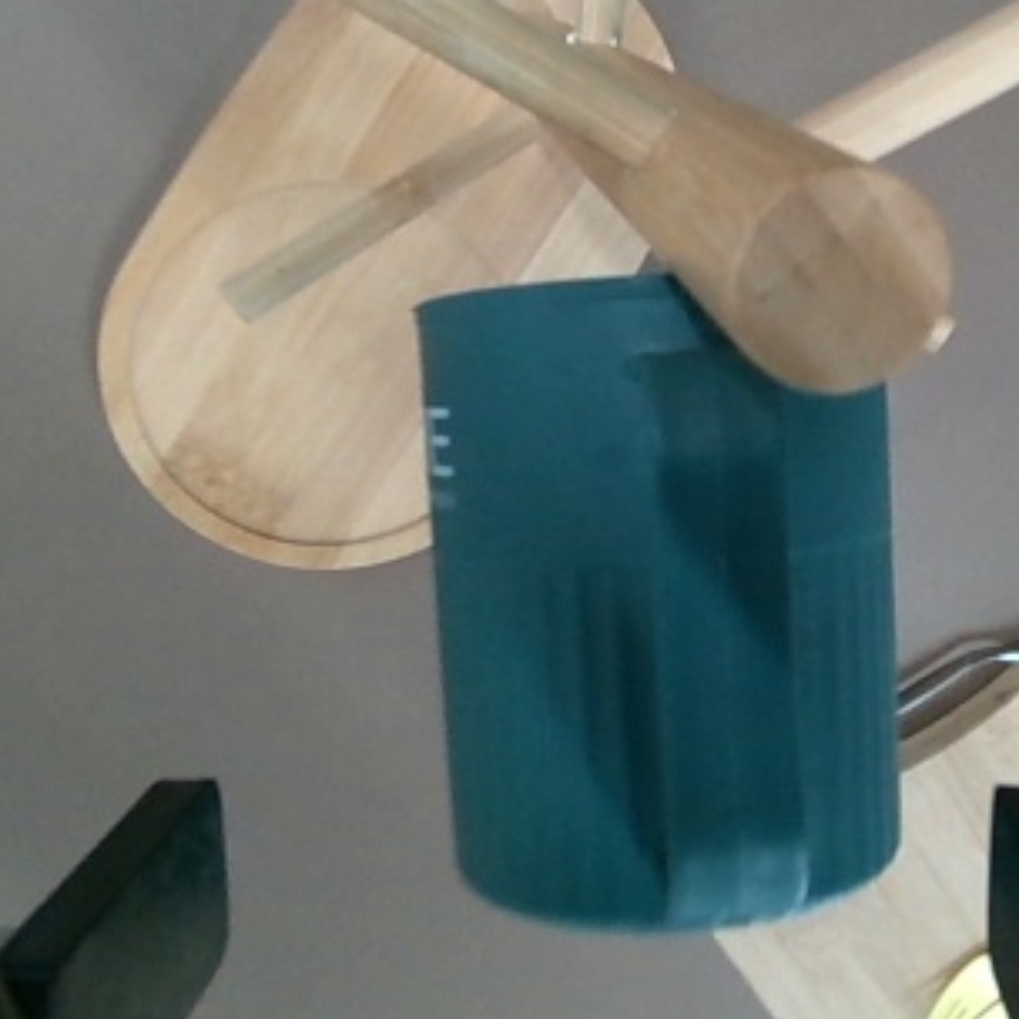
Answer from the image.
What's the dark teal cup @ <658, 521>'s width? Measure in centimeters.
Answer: roughly 7.0 cm
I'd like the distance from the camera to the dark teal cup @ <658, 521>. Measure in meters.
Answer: roughly 0.181 m
